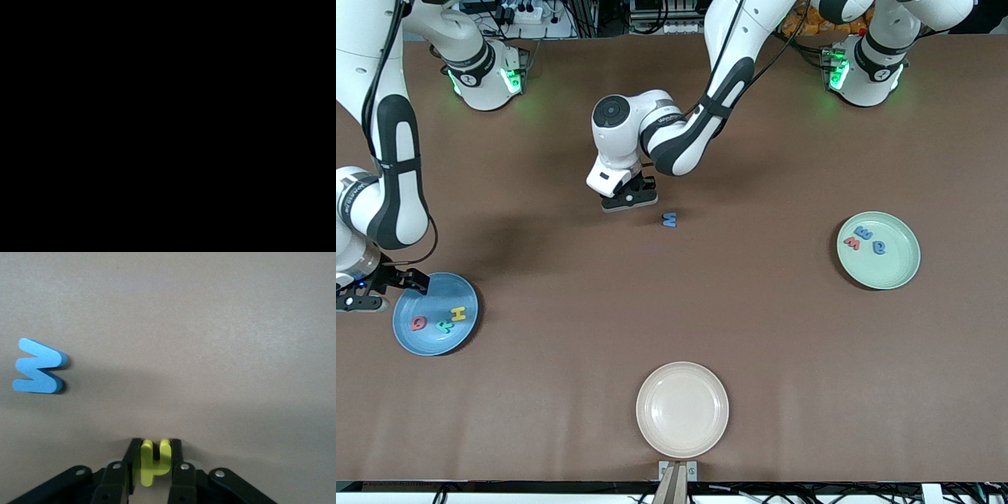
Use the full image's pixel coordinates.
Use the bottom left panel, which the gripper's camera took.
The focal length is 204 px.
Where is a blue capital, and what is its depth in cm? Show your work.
Position in the image: (38, 366)
Edge pixels: (37, 392), (44, 345)
Span in the image = √((44 − 37)² + (392 − 345)²) = 48 px
Actual span ≈ 3.4 cm
Distance from the camera = focal length × actual span / span in the image = 204 × 3.4 / 48 = 14.5 cm
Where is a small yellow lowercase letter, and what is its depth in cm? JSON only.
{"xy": [165, 461], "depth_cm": 14.7}
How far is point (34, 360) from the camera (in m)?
0.142
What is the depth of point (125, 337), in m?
0.146
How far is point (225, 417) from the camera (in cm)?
15.3
